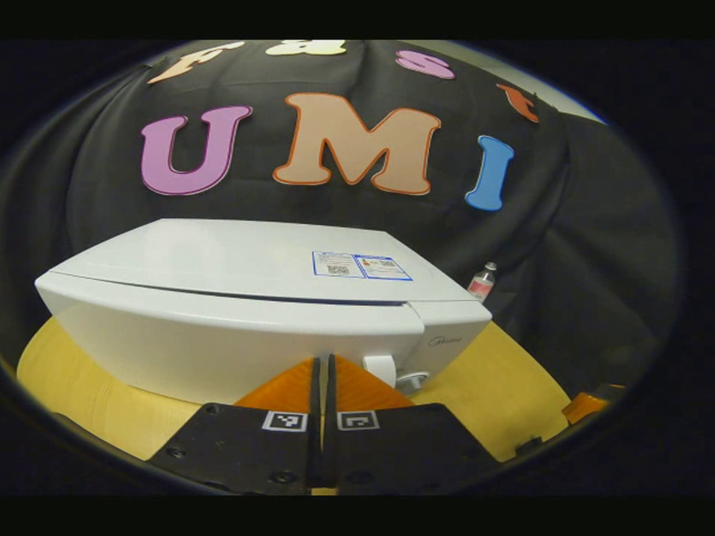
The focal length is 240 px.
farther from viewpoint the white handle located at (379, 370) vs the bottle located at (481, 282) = the bottle
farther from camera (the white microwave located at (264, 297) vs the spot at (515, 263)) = the spot at (515, 263)
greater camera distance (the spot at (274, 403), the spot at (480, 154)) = the spot at (480, 154)
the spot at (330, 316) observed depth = 5.5 inches
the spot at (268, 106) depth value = 14.4 inches
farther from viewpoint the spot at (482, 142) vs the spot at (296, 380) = the spot at (482, 142)
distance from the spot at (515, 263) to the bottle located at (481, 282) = 6.5 inches
